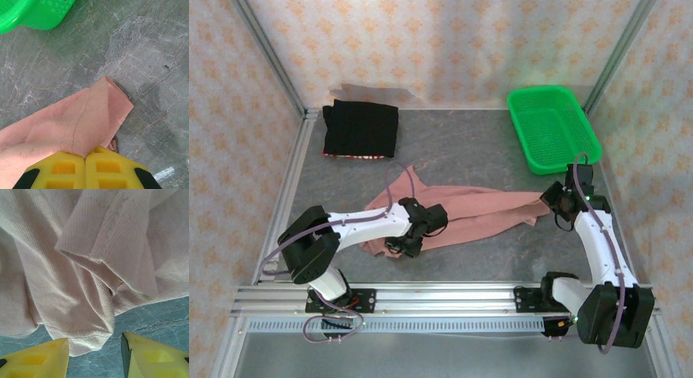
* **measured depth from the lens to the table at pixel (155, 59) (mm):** 185
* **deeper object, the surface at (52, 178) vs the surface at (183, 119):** surface at (183, 119)
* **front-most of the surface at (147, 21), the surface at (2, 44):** surface at (147, 21)
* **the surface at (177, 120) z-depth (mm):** 179
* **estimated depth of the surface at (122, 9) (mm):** 195
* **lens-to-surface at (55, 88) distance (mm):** 228
